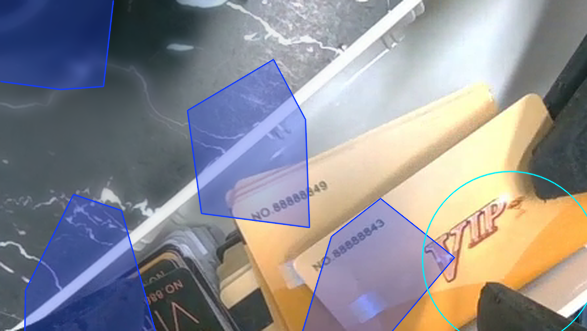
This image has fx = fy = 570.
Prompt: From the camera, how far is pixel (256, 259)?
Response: 177mm

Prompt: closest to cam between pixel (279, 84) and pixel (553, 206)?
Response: pixel (553, 206)

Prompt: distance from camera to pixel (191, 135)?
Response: 235mm

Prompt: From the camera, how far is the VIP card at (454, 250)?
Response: 172mm

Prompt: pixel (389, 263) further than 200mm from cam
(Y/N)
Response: N

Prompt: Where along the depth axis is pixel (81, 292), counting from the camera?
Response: 167mm

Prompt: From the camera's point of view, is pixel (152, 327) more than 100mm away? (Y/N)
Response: Y

